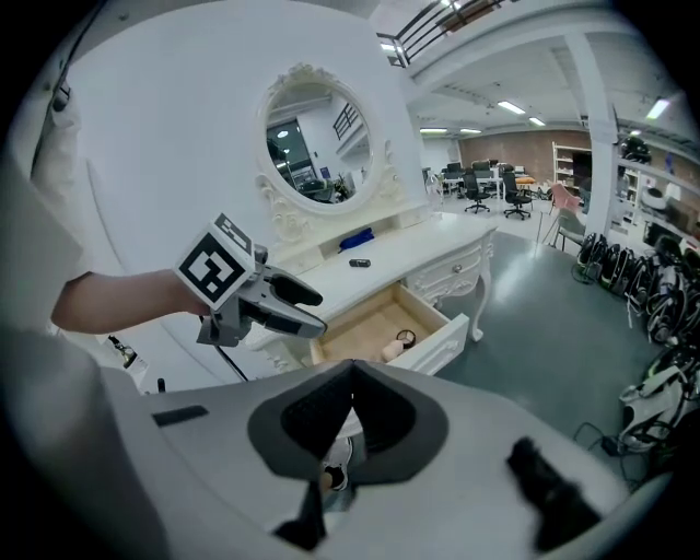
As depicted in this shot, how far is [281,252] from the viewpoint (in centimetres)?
66.9

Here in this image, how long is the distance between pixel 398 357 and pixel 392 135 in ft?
3.025

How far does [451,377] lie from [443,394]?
3.330 feet

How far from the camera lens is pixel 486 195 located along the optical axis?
11.170 ft

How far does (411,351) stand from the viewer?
0.912 ft

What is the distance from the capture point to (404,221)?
720mm

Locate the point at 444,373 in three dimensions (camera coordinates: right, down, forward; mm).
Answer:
(525, 544, 809)

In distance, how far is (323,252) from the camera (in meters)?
0.697

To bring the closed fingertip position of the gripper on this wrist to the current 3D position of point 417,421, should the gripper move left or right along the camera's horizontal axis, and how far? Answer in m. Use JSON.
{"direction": "right", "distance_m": 0.029}

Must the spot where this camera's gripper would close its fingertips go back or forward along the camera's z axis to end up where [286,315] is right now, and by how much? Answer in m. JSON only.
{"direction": "forward", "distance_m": 0.074}

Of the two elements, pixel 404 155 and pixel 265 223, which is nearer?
pixel 265 223

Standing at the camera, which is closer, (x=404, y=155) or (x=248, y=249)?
(x=248, y=249)

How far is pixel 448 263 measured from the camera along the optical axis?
519 mm

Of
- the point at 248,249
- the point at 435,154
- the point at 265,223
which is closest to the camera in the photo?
the point at 248,249

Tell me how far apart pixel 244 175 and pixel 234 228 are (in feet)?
1.950

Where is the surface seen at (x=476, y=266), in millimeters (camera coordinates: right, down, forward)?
(483, -52, 563)

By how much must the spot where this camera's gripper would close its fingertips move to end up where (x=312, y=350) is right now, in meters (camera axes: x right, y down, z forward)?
(-0.097, 0.125, 0.281)

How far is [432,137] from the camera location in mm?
4112

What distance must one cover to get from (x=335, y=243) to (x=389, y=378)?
0.703 m

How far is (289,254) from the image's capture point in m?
0.616

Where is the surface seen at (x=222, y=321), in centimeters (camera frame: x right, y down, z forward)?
(-14.3, 4.5, 14.9)

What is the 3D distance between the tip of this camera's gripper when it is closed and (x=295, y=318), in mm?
102

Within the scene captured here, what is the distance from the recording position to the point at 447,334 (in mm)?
281

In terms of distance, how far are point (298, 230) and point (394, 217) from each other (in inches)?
17.36

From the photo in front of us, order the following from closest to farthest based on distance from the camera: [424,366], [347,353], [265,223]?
[424,366] < [347,353] < [265,223]

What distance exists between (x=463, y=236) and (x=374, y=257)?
325mm

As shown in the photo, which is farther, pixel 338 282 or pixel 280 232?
pixel 280 232
